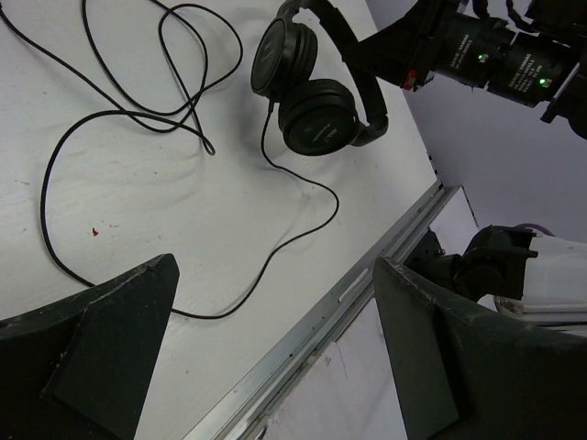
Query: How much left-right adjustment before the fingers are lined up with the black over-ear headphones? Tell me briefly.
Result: It comes to 3.0 centimetres to the right.
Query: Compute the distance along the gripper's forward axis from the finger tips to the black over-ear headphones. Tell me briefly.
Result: That'd be 17.1 centimetres.
